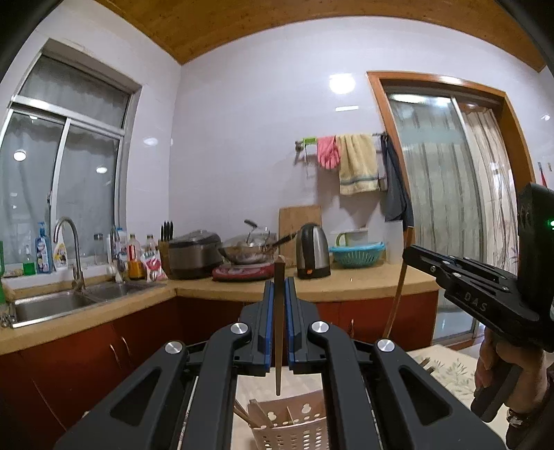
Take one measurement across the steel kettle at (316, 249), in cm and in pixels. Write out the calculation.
Actual span ≈ 13.8 cm
Edge pixels: (296, 251), (328, 249)
Apparent span = √((328 - 296)² + (251 - 249)²) = 32 px
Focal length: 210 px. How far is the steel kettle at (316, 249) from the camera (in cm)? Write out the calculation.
Distance = focal length · actual span / apparent span = 210 · 13.8 / 32 = 90.6 cm
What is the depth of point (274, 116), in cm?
131.8
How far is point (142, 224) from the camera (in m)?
1.30
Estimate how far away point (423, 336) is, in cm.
58.8
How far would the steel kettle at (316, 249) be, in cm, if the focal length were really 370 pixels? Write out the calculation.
Distance = focal length · actual span / apparent span = 370 · 13.8 / 32 = 159.6 cm
